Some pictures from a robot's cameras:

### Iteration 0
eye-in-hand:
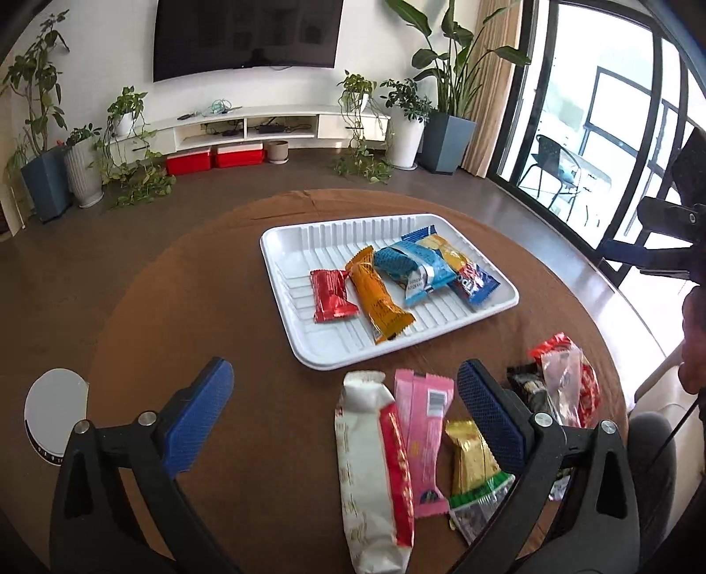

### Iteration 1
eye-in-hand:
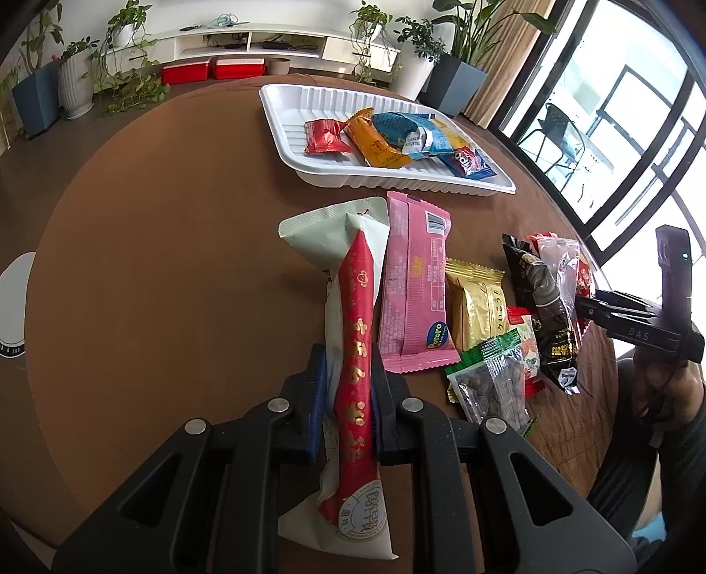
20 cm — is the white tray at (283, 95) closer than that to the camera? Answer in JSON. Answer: {"estimate": false}
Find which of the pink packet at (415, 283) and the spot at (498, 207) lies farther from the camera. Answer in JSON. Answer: {"estimate": "spot at (498, 207)"}
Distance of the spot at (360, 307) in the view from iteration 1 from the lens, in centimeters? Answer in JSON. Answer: {"estimate_cm": 9.7}
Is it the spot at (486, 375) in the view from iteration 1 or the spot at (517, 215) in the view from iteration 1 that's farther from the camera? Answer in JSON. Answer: {"estimate": "spot at (517, 215) in the view from iteration 1"}
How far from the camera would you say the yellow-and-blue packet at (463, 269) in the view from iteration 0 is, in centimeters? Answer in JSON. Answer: {"estimate_cm": 29.7}
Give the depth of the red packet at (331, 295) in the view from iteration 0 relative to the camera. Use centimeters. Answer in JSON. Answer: {"estimate_cm": 25.5}
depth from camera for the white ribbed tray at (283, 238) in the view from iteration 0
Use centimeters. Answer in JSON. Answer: {"estimate_cm": 29.8}
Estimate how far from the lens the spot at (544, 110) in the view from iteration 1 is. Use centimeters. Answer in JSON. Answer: {"estimate_cm": 160.0}
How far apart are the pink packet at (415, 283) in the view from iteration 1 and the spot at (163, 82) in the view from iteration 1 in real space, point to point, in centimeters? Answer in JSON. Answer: {"estimate_cm": 196.6}
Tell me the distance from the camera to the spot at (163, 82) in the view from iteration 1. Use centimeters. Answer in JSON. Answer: {"estimate_cm": 107.3}
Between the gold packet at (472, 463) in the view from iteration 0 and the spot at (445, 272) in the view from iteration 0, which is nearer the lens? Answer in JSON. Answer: {"estimate": "gold packet at (472, 463) in the view from iteration 0"}
